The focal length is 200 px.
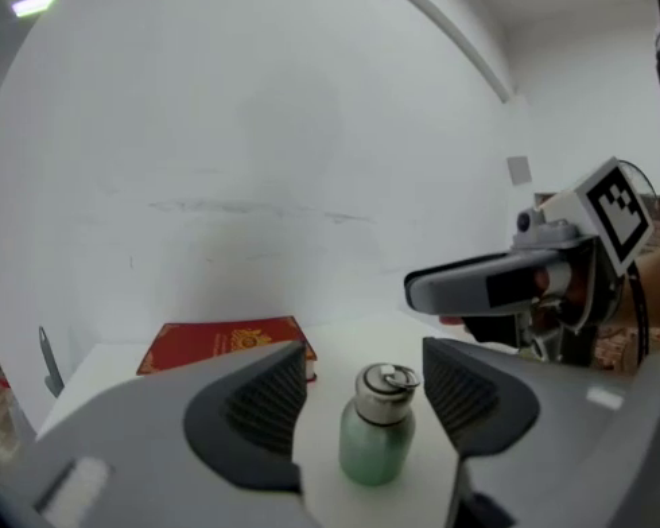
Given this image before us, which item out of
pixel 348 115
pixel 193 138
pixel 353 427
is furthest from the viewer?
pixel 348 115

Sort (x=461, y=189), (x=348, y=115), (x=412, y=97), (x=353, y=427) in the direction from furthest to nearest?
(x=461, y=189) → (x=412, y=97) → (x=348, y=115) → (x=353, y=427)

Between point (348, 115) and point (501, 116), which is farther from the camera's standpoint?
point (501, 116)

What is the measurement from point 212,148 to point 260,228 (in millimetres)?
196

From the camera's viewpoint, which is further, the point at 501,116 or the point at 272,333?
the point at 501,116

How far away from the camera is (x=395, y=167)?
55.6cm

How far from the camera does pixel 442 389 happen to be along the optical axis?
0.074 m

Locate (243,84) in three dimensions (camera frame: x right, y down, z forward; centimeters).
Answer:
(-20.9, -38.8, 34.3)

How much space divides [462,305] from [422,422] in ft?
0.887

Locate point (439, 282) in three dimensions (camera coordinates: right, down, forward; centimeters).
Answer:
(6.3, 1.2, 10.7)

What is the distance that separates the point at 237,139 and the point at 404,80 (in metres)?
0.600

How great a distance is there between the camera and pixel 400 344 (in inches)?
17.99

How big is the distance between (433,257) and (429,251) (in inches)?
1.55

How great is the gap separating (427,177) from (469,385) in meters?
0.732

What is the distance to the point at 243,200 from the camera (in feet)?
1.338

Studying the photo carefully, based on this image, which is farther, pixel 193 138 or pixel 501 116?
pixel 501 116

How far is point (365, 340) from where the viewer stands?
18.89 inches

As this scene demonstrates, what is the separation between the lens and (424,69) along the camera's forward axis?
0.535m

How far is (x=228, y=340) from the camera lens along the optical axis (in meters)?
0.358

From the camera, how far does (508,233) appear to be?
1.059m

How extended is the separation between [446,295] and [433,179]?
2.286 feet

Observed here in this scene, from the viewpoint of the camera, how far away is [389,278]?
622 millimetres

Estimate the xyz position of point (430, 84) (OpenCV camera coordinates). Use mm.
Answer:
(373, -712, 558)
